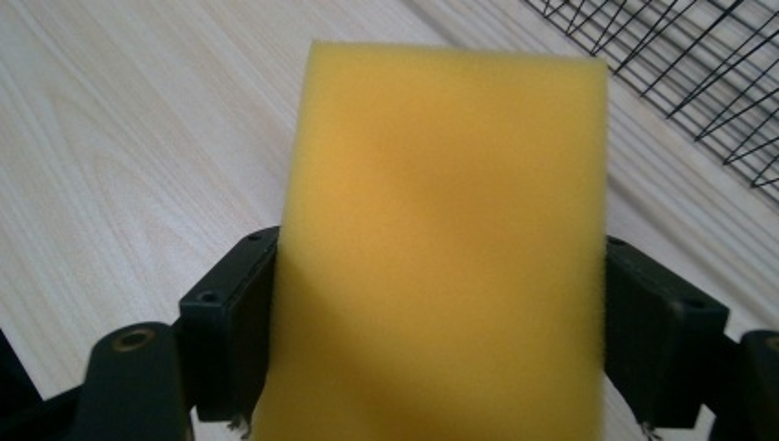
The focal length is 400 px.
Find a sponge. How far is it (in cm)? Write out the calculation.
Position in the image: (441, 248)
Edges: (280, 241), (603, 250)
Apparent span = sqrt((603 - 280)**2 + (250 - 241)**2) = 323 px
Physical span ~ 6.8 cm
Depth = focal length * physical span / apparent span = 400 * 6.8 / 323 = 8.4 cm
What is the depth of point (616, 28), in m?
0.170
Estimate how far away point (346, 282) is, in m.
0.082
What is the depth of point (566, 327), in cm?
8.0
